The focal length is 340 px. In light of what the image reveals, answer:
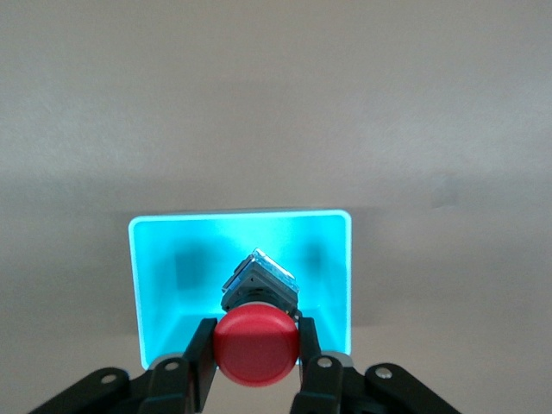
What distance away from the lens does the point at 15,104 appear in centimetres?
26.4

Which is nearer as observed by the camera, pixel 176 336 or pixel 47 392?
pixel 176 336

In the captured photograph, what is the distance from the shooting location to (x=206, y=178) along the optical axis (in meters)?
0.280

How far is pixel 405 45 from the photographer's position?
27.5 centimetres

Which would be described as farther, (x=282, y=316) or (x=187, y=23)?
(x=187, y=23)

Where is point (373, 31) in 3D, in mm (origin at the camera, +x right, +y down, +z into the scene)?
(77, -147, 272)

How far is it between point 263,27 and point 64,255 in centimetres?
25.2

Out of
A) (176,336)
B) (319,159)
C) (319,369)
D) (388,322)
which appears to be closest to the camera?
(319,369)

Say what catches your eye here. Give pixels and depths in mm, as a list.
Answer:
- red cap (256, 348): 140 mm
- cyan box (153, 285): 242 mm

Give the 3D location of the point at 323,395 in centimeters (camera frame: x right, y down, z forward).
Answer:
(1.3, 5.1, 9.2)

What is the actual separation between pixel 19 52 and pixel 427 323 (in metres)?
0.414

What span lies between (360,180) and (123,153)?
7.85 inches

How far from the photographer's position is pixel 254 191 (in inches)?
11.18

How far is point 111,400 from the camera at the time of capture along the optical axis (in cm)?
10.1

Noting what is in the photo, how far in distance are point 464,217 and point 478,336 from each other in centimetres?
11.7

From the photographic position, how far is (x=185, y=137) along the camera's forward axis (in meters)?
0.275

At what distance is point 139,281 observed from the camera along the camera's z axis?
0.714ft

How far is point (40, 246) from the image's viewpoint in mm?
279
